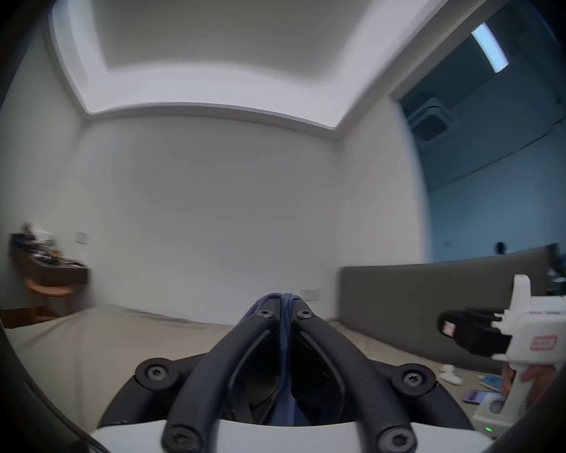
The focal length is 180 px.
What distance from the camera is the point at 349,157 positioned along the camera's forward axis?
163.4cm

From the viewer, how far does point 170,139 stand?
1394mm

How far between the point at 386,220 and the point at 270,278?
38.35 inches

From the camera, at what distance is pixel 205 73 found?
1213mm

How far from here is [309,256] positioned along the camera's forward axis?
1514mm

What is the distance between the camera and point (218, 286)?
1.28m

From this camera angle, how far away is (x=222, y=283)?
129.4 centimetres

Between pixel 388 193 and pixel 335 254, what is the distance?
0.72 m

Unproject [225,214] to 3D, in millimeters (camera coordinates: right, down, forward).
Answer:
(-464, -98, 1406)

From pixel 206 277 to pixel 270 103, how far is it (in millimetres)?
1759

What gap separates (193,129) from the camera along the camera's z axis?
147.0 centimetres

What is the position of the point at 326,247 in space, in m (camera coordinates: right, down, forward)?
(0.384, 0.185, 1.571)

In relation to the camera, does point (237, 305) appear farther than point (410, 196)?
Yes

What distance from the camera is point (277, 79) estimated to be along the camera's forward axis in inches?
52.46

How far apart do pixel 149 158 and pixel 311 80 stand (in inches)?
66.27

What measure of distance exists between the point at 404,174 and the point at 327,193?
31.58 inches

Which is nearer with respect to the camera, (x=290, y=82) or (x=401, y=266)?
(x=401, y=266)

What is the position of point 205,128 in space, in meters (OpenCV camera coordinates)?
(-0.774, -0.953, 1.501)

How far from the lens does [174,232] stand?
4.164 feet

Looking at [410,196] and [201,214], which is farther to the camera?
[201,214]

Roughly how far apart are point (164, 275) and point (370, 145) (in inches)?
77.70
